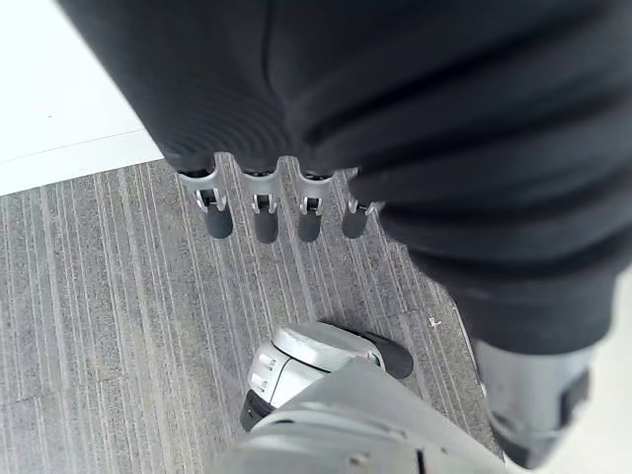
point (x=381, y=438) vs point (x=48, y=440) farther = point (x=48, y=440)
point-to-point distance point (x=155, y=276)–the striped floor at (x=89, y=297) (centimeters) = 12
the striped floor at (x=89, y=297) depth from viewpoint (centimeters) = 55
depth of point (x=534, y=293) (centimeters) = 6
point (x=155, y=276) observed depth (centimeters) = 56
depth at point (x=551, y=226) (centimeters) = 5
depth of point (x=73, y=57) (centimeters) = 43
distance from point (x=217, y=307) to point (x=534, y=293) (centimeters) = 56
